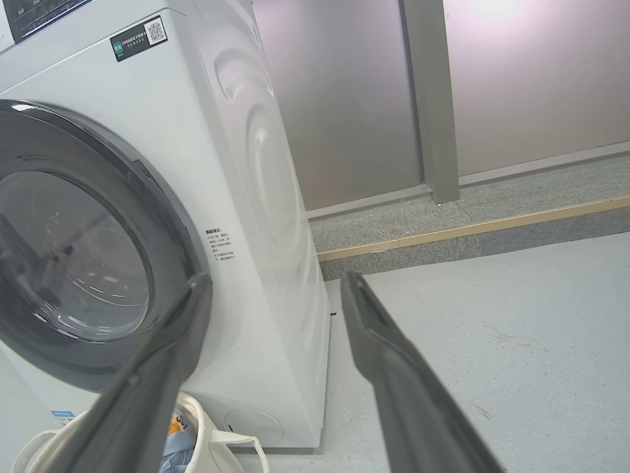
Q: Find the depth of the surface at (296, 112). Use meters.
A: Around 1.240 meters.
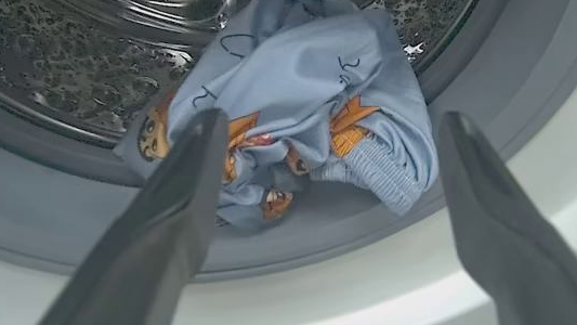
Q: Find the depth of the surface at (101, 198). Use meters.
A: Around 0.305 meters.
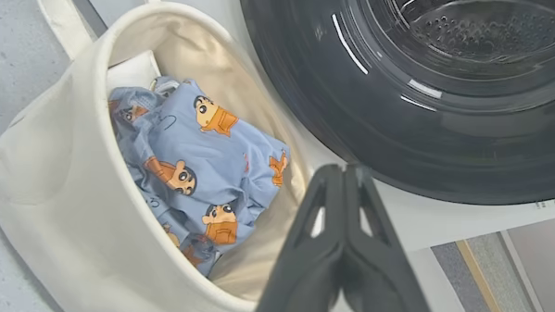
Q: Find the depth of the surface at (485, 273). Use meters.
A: Around 1.343 meters.
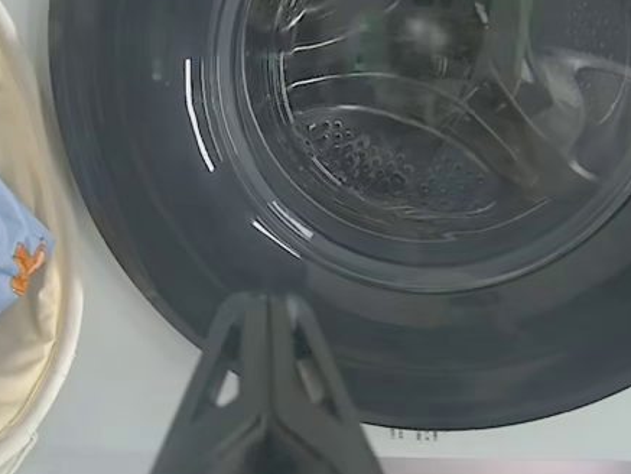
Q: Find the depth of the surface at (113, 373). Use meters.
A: Around 0.591 meters.
